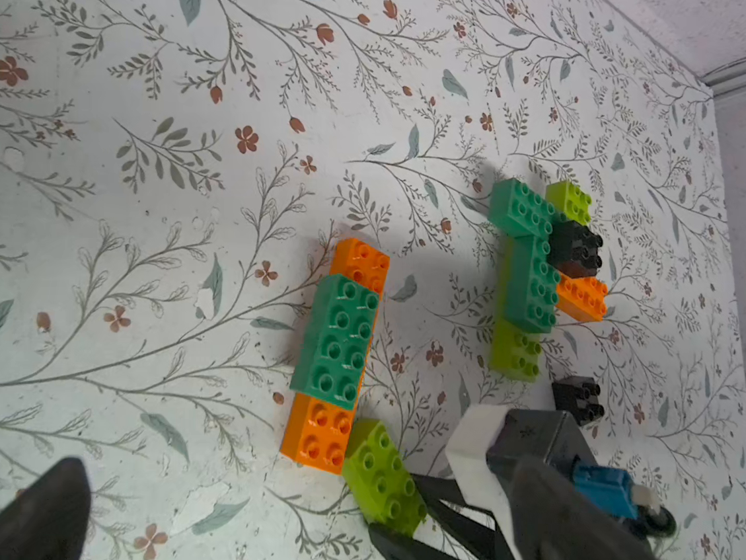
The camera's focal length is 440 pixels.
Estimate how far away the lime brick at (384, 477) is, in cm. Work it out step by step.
Real size ≈ 3.5 cm
Endpoints: (353, 494), (405, 467)
Size in the image = √((405 − 353)² + (494 − 467)²) = 59 px
Distance = focal length × real size / size in the image = 440 × 3.5 / 59 = 26.1 cm
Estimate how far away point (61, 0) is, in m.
0.240
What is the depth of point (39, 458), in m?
0.203
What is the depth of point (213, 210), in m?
0.262
